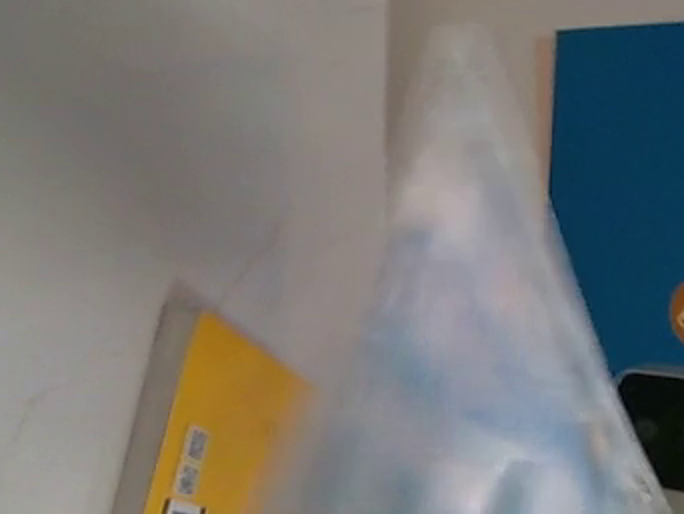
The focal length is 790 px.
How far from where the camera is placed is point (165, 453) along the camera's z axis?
0.35m

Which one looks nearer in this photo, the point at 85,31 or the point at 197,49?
the point at 85,31

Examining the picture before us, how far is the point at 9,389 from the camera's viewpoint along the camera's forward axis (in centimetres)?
28.0

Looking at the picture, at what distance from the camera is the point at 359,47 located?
60.1cm

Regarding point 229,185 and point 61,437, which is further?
point 229,185

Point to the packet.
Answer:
(469, 369)

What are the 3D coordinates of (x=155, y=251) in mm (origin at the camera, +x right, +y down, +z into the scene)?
(-87, -2, 365)

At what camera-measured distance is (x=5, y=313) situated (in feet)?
0.92

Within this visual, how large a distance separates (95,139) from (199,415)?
0.442 ft

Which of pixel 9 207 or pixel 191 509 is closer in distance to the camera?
pixel 9 207

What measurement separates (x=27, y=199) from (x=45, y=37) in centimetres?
6.1

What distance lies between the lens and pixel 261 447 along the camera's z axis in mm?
428

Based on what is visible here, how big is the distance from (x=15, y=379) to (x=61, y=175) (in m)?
0.08

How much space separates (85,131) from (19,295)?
74 millimetres

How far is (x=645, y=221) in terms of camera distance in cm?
65.4

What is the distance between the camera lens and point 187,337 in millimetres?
365

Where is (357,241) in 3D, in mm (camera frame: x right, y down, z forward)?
(11, -11, 607)

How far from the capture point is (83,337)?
319 mm
